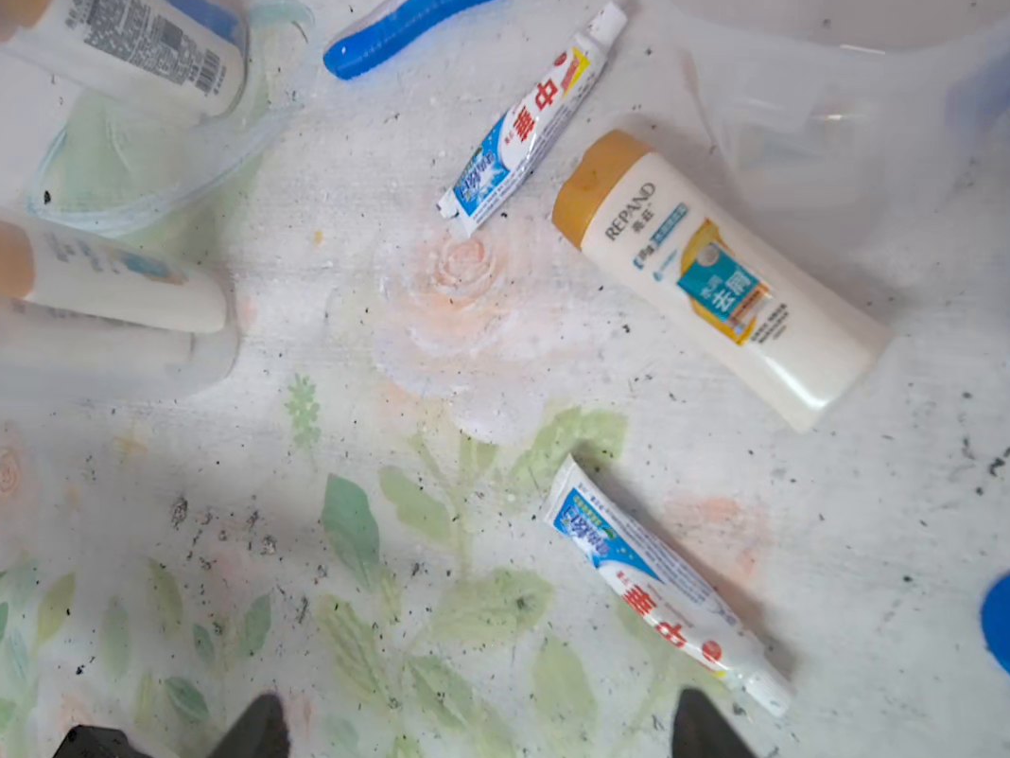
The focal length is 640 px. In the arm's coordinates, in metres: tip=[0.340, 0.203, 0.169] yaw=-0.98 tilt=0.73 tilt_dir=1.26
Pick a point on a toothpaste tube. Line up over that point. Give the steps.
Toothpaste tube: at (634, 560)
Going straight down, the gripper lands at: (688, 539)
Gap right in the picture ≈ -0.016 m
Gap up in the picture ≈ -0.006 m
Picture right, in the arm's axes = (cos(yaw), sin(yaw)) = (cos(-0.98), sin(-0.98)) = (0.557, -0.830)
Picture up, in the arm's axes = (-sin(yaw), cos(yaw)) = (0.830, 0.557)
Move = gap right × picture right + gap up × picture up = -0.016 × (0.557, -0.830) + (-0.006) × (0.830, 0.557) = (-0.014, 0.010) m
Target = tip + move = (0.340, 0.203) + (-0.014, 0.010) = (0.326, 0.213) m
Distance to move = √((-0.014)² + 0.010²) = 0.017 m
Already lined up (within 0.02 m)? 0.017 < 0.02, so yes
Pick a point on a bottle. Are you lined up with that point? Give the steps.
Bottle: at (646, 225)
Going straight down, the gripper lands at: (688, 539)
Gap right in the picture ≈ -0.007 m
Gap up in the picture ≈ 0.106 m
Picture right, in the arm's axes = (cos(yaw), sin(yaw)) = (cos(-0.98), sin(-0.98)) = (0.557, -0.830)
Picture up, in the arm's axes = (-sin(yaw), cos(yaw)) = (0.830, 0.557)
Move = gap right × picture right + gap up × picture up = -0.007 × (0.557, -0.830) + 0.106 × (0.830, 0.557) = (0.084, 0.065) m
Target = tip + move = (0.340, 0.203) + (0.084, 0.065) = (0.424, 0.268) m
Distance to move = √(0.084² + 0.065²) = 0.106 m
Lined up (within 0.02 m)? 0.106 ≥ 0.02, so no
